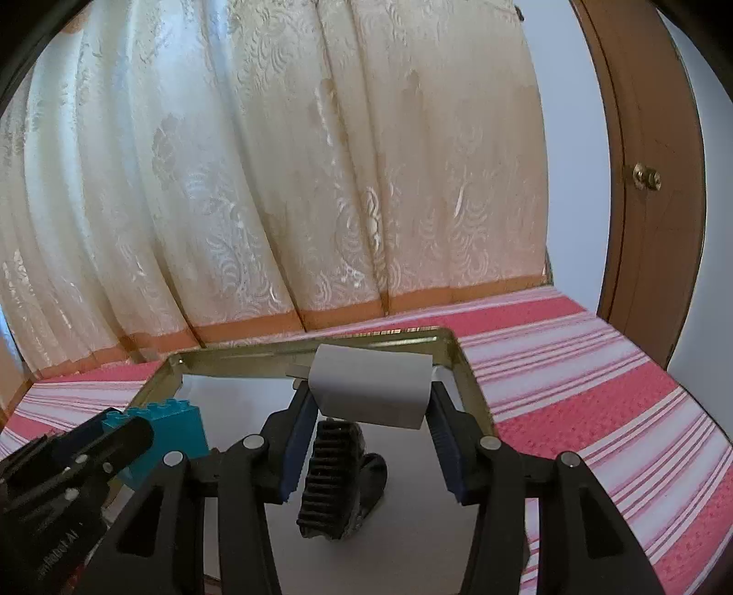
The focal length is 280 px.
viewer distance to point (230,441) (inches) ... 8
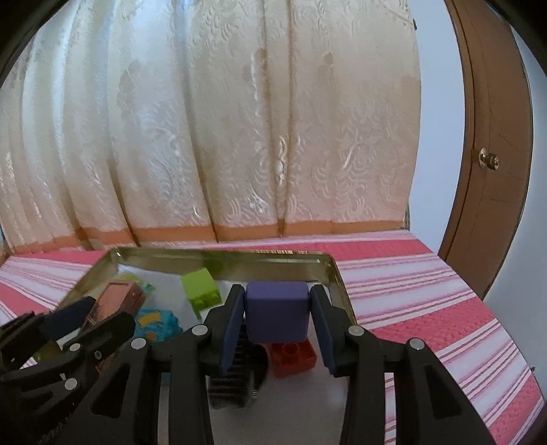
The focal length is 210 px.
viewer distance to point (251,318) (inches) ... 5
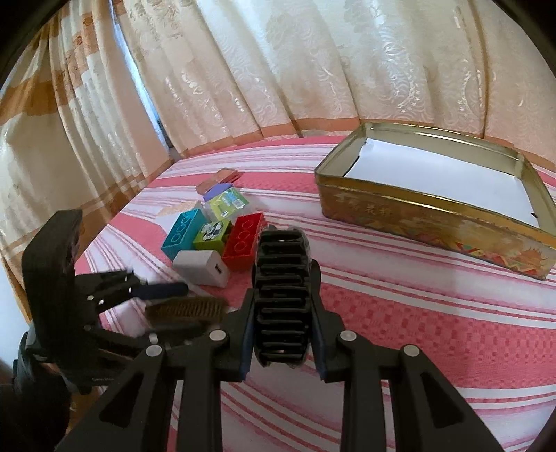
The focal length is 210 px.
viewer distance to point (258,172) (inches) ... 15
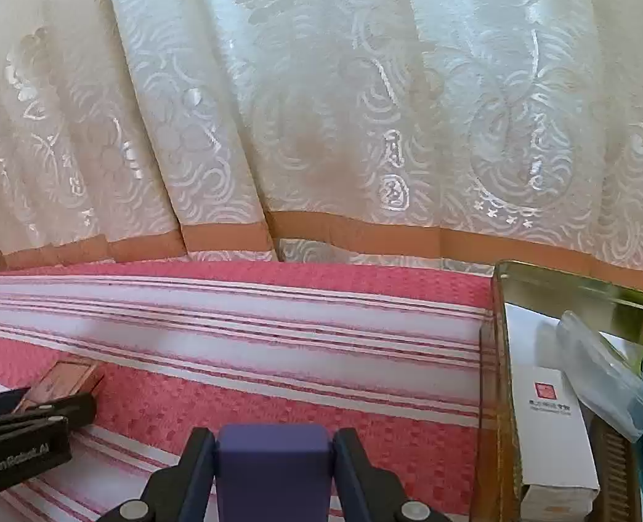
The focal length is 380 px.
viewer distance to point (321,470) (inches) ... 4
